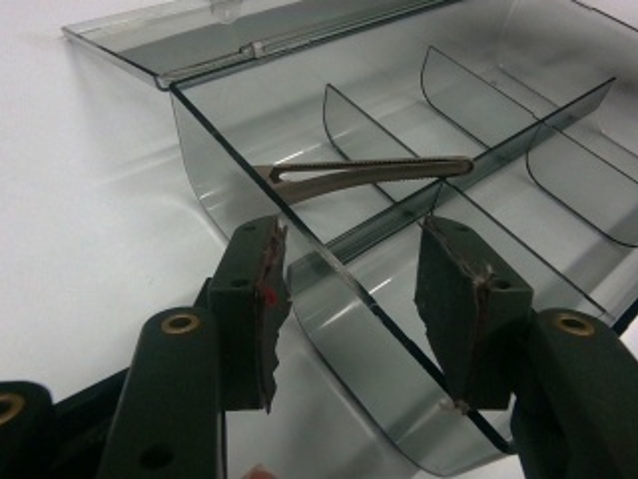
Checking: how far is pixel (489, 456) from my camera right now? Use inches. roughly 3 in
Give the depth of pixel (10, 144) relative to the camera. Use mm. roughly 164 mm
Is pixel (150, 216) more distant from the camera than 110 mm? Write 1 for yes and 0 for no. 1
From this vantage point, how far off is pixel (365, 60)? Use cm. roughly 17 cm
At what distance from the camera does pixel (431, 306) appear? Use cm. roughly 9 cm
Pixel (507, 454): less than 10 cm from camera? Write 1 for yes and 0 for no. 1
